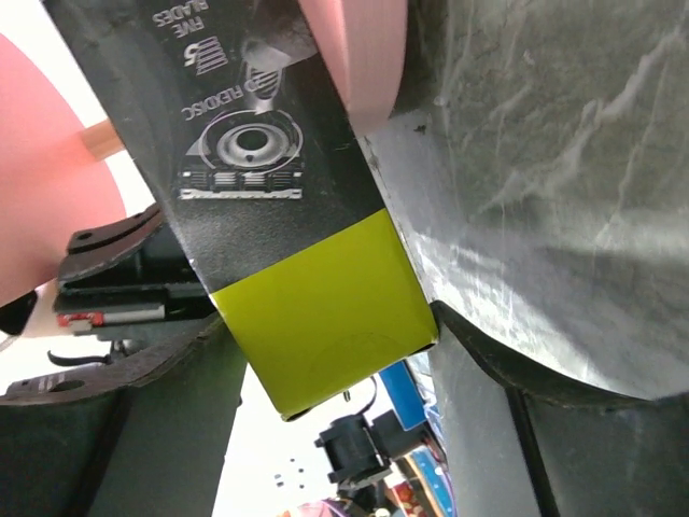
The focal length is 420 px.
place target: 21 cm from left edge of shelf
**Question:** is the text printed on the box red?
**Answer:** No, the text on the box is white or light grey.

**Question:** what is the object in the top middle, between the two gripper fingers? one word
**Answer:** box

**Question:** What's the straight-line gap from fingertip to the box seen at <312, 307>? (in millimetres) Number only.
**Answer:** 33

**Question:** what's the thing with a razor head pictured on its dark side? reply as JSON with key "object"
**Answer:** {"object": "box"}

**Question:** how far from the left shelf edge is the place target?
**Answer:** The place target is 21 cm from the left edge of the shelf.

